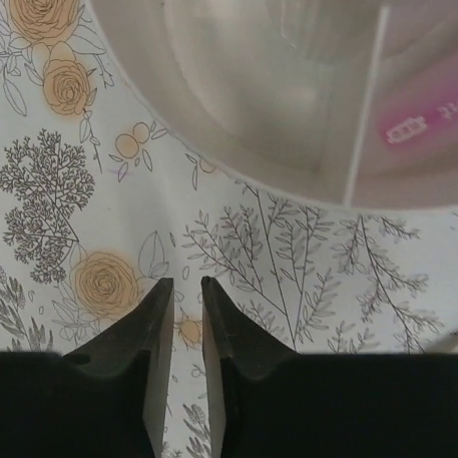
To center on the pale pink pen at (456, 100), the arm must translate right.
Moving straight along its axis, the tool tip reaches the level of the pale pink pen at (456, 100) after 13 mm.
